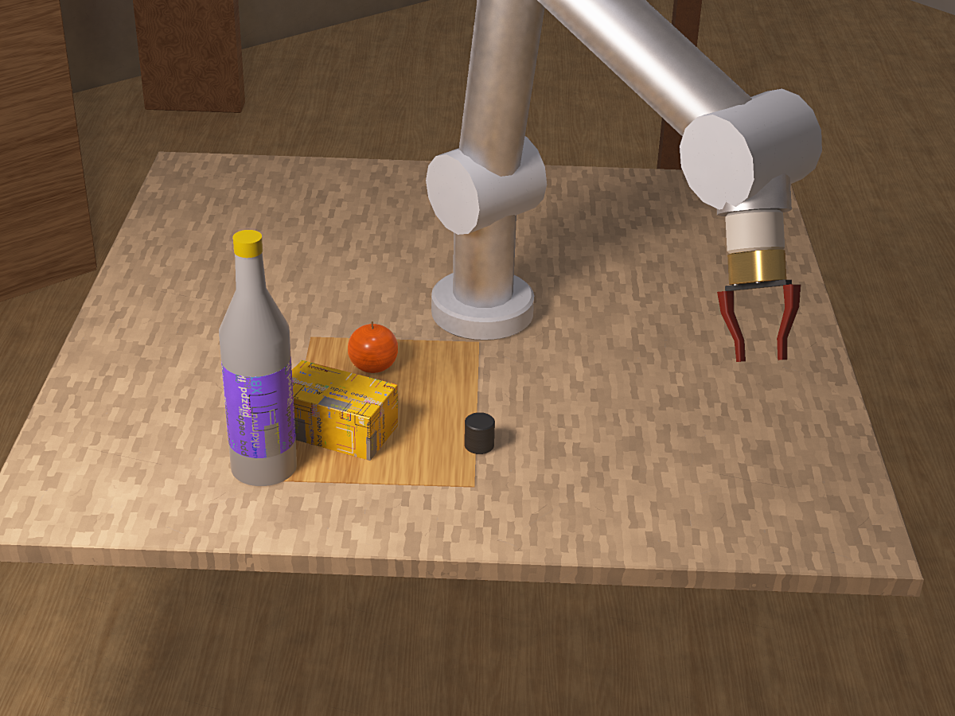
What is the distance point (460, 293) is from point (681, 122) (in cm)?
45.1

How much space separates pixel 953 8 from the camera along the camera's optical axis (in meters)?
5.010

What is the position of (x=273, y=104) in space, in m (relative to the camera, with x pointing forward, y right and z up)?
(4.244, -0.598, 0.743)

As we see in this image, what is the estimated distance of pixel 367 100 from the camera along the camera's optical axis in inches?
168.66

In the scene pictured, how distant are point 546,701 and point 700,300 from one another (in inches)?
28.76

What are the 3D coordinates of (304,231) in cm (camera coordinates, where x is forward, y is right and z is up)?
(214.7, -25.7, 18.7)

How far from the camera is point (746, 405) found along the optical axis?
180.1 centimetres

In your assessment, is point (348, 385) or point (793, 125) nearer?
point (793, 125)

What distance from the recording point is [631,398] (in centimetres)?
180.7

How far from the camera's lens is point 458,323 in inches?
74.84

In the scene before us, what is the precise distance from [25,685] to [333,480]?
0.954 metres

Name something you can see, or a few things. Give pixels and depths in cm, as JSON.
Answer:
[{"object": "cylinder", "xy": [479, 433], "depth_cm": 168.3}]

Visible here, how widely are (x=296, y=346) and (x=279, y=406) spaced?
30.2cm

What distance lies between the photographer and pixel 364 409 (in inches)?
65.61

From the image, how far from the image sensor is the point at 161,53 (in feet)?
13.424

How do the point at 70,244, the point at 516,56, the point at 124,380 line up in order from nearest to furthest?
the point at 516,56 < the point at 124,380 < the point at 70,244

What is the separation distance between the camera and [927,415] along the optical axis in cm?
300.7

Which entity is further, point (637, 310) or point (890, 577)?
point (637, 310)
